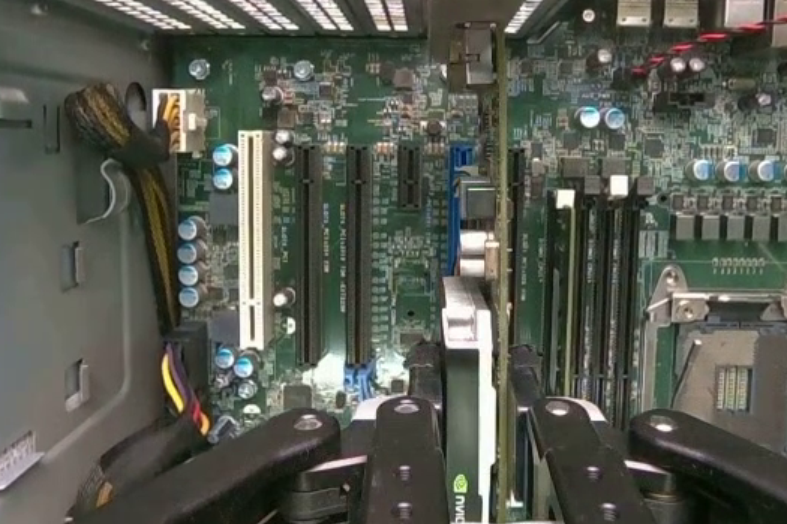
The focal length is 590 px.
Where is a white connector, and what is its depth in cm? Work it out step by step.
Pixel: (254, 184)
Edge pixels: (254, 130), (256, 347)
Size in the image = √((256 − 254)² + (347 − 130)²) = 217 px
Physical size ≈ 8.5 cm
Depth = focal length × physical size / size in the image = 590 × 8.5 / 217 = 23.1 cm
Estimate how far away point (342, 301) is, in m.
0.24
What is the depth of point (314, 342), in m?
0.24
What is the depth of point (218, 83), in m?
0.24
